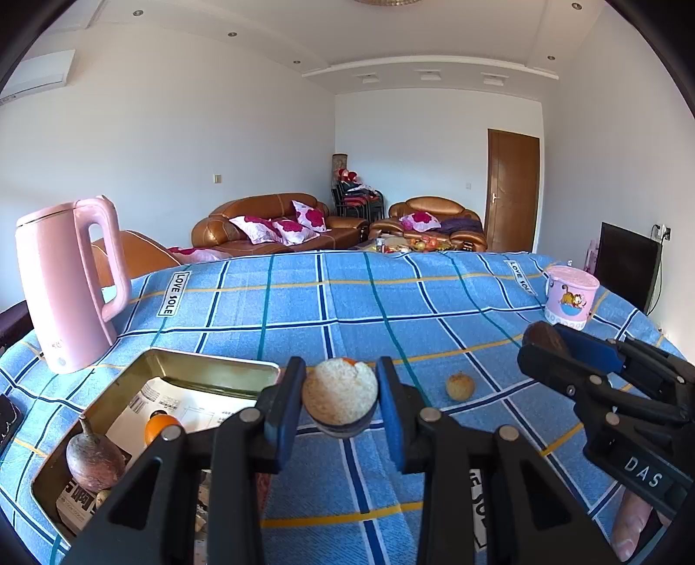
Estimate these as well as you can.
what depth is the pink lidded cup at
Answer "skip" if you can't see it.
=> Somewhere near 0.30 m.
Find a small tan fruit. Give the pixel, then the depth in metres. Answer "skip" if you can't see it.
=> (459, 385), 0.21 m
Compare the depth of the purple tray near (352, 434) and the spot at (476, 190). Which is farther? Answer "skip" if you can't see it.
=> skip
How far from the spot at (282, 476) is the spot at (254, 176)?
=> Looks like 3.21 m.
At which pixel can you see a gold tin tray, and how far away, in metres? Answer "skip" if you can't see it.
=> (209, 369), 0.21 m
